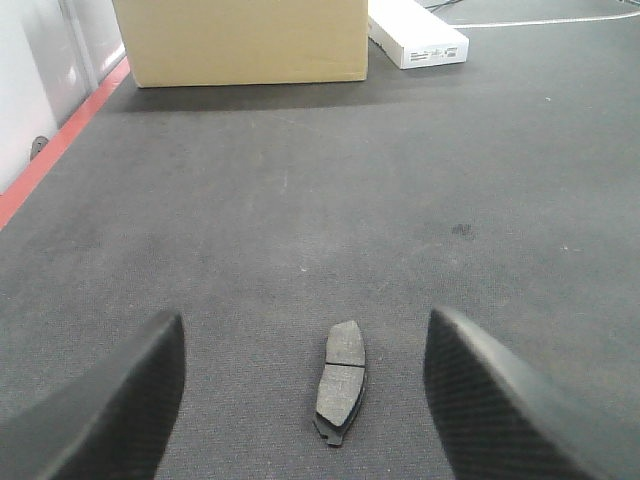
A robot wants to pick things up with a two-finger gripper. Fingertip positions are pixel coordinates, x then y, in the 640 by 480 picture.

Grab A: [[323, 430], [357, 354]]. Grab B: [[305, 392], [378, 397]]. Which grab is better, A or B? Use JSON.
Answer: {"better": "B", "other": "finger_hits_object"}

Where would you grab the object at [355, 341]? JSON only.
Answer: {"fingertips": [[311, 372], [378, 380]]}

